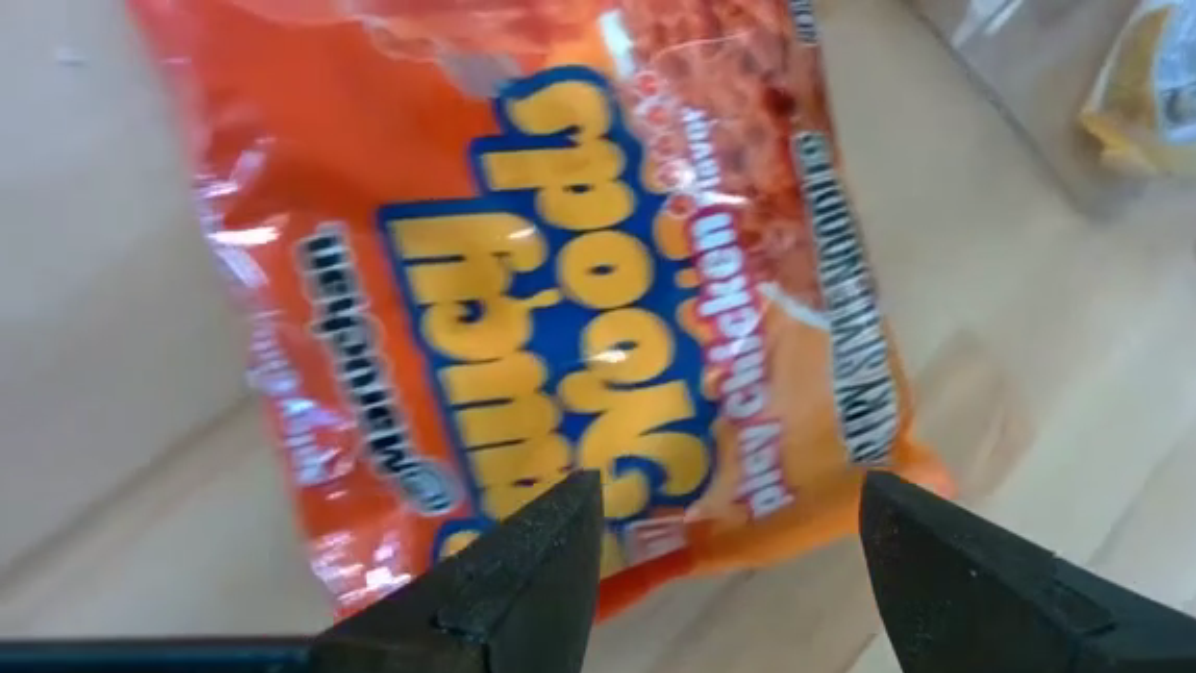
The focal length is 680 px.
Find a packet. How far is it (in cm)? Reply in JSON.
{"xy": [526, 211], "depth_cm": 11.0}
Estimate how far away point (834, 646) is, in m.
0.173
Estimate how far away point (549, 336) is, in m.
0.114
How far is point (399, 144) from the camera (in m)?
0.104
